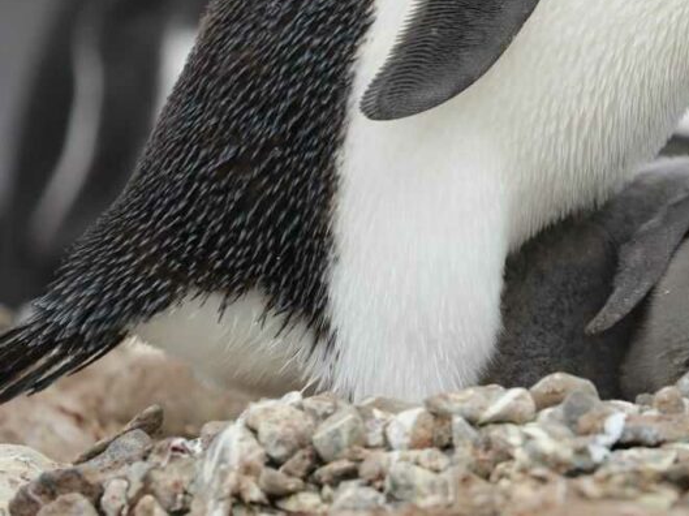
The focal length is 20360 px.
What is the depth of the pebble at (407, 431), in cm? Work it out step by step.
Edge pixels: (385, 429), (434, 428)
Real span ≈ 2.0 cm
Span in pixels = √((434 - 385)² + (429 - 428)²) = 49 px
Distance from the camera = focal length × real span / span in pixels = 20360 × 2.0 / 49 = 831.0 cm
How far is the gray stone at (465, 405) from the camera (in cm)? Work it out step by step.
Edge pixels: (428, 410), (505, 389)
Real span ≈ 3.2 cm
Span in pixels = √((505 - 428)² + (410 - 389)²) = 80 px
Distance from the camera = focal length × real span / span in pixels = 20360 × 3.2 / 80 = 814.4 cm
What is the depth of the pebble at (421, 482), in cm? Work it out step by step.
Edge pixels: (385, 476), (450, 487)
Real span ≈ 2.7 cm
Span in pixels = √((450 - 385)² + (487 - 476)²) = 66 px
Distance from the camera = focal length × real span / span in pixels = 20360 × 2.7 / 66 = 832.9 cm
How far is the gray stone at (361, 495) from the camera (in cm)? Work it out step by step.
Edge pixels: (333, 498), (385, 499)
Real span ≈ 2.1 cm
Span in pixels = √((385 - 333)² + (499 - 498)²) = 52 px
Distance from the camera = focal length × real span / span in pixels = 20360 × 2.1 / 52 = 822.2 cm
